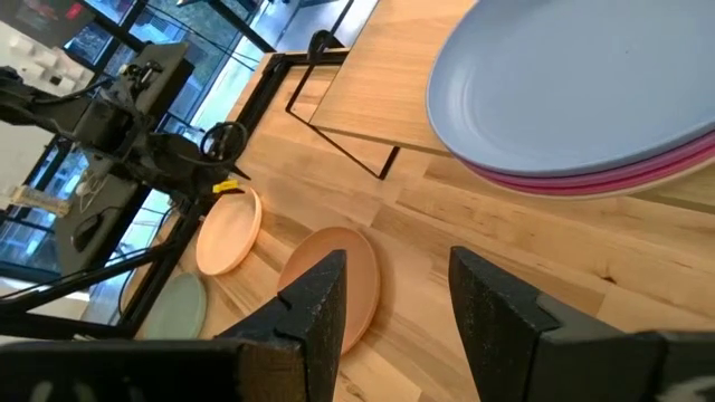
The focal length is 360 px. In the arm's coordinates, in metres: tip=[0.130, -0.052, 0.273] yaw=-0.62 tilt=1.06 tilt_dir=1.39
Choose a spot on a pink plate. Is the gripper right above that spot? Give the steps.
Pink plate: pixel (684, 152)
Going straight down, the gripper lands at: (582, 367)
Error right in the picture ≈ 0.088 m
Error up in the picture ≈ 0.054 m
Picture right, in the arm's axes = (cos(yaw), sin(yaw)) = (cos(-0.62), sin(-0.62)) = (0.814, -0.581)
Picture up, in the arm's axes = (-sin(yaw), cos(yaw)) = (0.581, 0.814)
Move = error right * picture right + error up * picture up = 0.088 * (0.814, -0.581) + 0.054 * (0.581, 0.814) = (0.103, -0.007) m
Goal = tip + move = (0.130, -0.052) + (0.103, -0.007) = (0.233, -0.059) m
Length of the move = sqrt(0.103^2 + (-0.007)^2) = 0.103 m
Lined up (within 0.02 m)? 0.103 >= 0.02, so no
